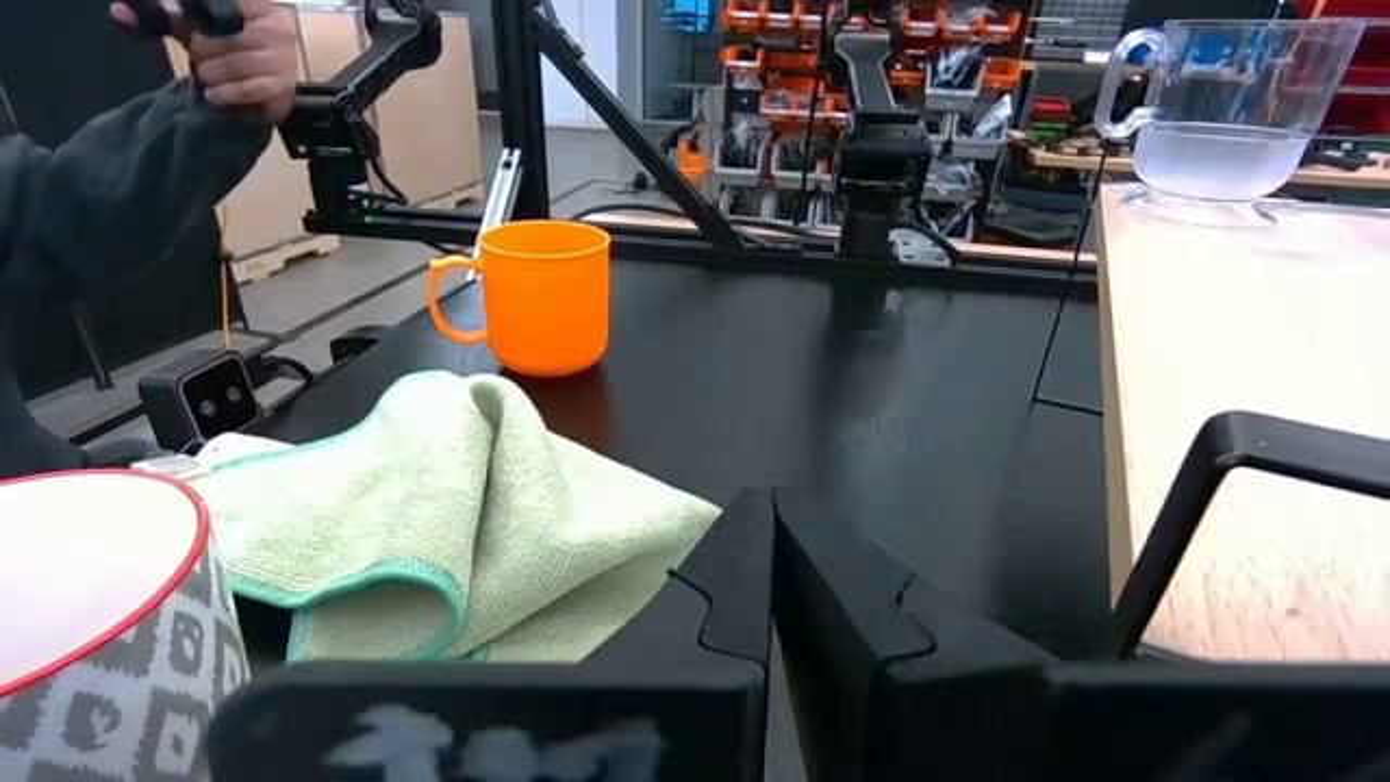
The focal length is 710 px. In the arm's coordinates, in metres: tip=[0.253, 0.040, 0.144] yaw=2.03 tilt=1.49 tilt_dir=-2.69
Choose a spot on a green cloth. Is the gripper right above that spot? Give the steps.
Green cloth: at (435, 522)
Spot straight below the gripper: below the image
Error right in the image ≈ -0.102 m
Error up in the image ≈ 0.116 m
Image right, in the arm's axes = (cos(yaw), sin(yaw)) = (cos(2.03), sin(2.03)) = (-0.443, 0.896)
Image up, in the arm's axes = (-sin(yaw), cos(yaw)) = (-0.896, -0.443)
Move = error right × image right + error up × image up = -0.102 × (-0.443, 0.896) + 0.116 × (-0.896, -0.443) = (-0.059, -0.143) m
Target = tip + move = (0.253, 0.040) + (-0.059, -0.143) = (0.194, -0.103) m
Length of the move = √((-0.059)² + (-0.143)²) = 0.155 m
Lined up (within 0.02 m)? 0.155 ≥ 0.02, so no
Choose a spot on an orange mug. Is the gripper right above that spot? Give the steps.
Orange mug: at (544, 294)
Spot straight below the gripper: below the image
Error right in the image ≈ -0.108 m
Error up in the image ≈ 0.342 m
Image right, in the arm's axes = (cos(yaw), sin(yaw)) = (cos(2.03), sin(2.03)) = (-0.443, 0.896)
Image up, in the arm's axes = (-sin(yaw), cos(yaw)) = (-0.896, -0.443)
Move = error right × image right + error up × image up = -0.108 × (-0.443, 0.896) + 0.342 × (-0.896, -0.443) = (-0.259, -0.248) m
Target = tip + move = (0.253, 0.040) + (-0.259, -0.248) = (-0.006, -0.208) m
Length of the move = √((-0.259)² + (-0.248)²) = 0.359 m
Lined up (within 0.02 m)? 0.359 ≥ 0.02, so no
